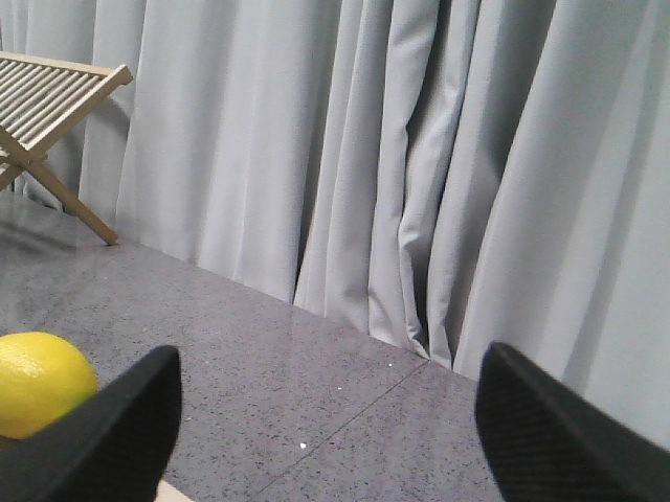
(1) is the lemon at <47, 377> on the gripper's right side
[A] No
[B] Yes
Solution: A
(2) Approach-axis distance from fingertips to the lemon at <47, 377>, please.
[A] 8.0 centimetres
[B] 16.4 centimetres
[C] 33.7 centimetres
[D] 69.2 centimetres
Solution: B
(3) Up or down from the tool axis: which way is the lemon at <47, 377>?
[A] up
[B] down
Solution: B
